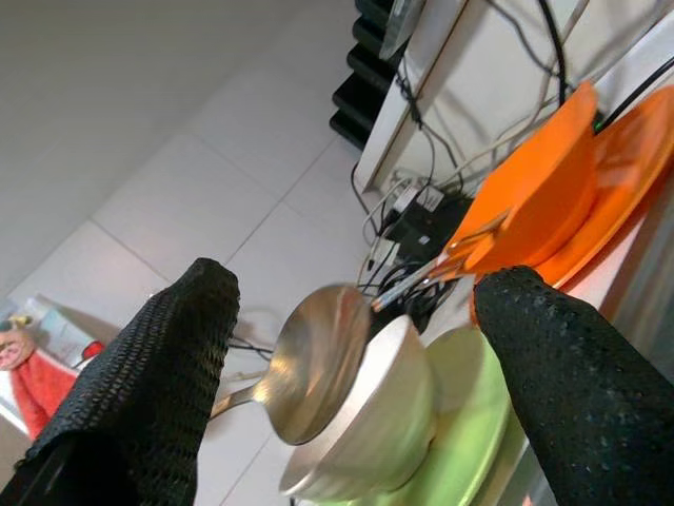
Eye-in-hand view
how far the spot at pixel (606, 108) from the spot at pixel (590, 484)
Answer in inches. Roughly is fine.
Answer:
Straight line: 18 in.
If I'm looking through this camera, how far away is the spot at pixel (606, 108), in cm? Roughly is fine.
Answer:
Depth: 41 cm.
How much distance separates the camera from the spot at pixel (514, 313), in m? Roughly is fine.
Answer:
0.08 m from the camera.
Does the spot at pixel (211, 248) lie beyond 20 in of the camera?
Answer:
yes
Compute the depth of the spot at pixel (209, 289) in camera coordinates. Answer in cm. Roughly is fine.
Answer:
Somewhere near 9 cm.
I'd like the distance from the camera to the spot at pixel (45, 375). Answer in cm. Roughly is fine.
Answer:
77 cm.
